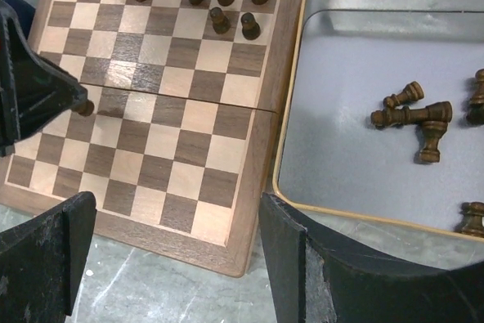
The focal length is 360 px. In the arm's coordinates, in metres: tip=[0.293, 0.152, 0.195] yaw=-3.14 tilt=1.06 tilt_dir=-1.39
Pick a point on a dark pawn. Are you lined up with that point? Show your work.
Dark pawn: at (249, 25)
Going straight down, the gripper lands at: (242, 208)
Offset right in the picture: about 0.014 m
Offset up in the picture: about 0.152 m
Picture right, in the arm's axes = (cos(yaw), sin(yaw)) = (cos(-3.14), sin(-3.14)) = (-1.000, -0.002)
Picture up, in the arm's axes = (-sin(yaw), cos(yaw)) = (0.002, -1.000)
Move = offset right * picture right + offset up * picture up = 0.014 * (-1.000, -0.002) + 0.152 * (0.002, -1.000) = (-0.014, -0.152) m
Target = tip + move = (0.293, 0.152) + (-0.014, -0.152) = (0.279, 0.000) m
Length of the move = sqrt((-0.014)^2 + (-0.152)^2) = 0.153 m
Lined up (within 0.02 m)? 0.153 >= 0.02, so no
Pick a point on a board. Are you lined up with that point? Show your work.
Board: at (165, 154)
Going straight down, the gripper lands at: (242, 208)
Offset right in the picture: about -0.070 m
Offset up in the picture: about 0.051 m
Picture right, in the arm's axes = (cos(yaw), sin(yaw)) = (cos(-3.14), sin(-3.14)) = (-1.000, -0.002)
Picture up, in the arm's axes = (-sin(yaw), cos(yaw)) = (0.002, -1.000)
Move = offset right * picture right + offset up * picture up = -0.070 * (-1.000, -0.002) + 0.051 * (0.002, -1.000) = (0.070, -0.051) m
Target = tip + move = (0.293, 0.152) + (0.070, -0.051) = (0.363, 0.101) m
Length of the move = sqrt(0.070^2 + (-0.051)^2) = 0.087 m
Lined up (within 0.02 m)? 0.087 >= 0.02, so no
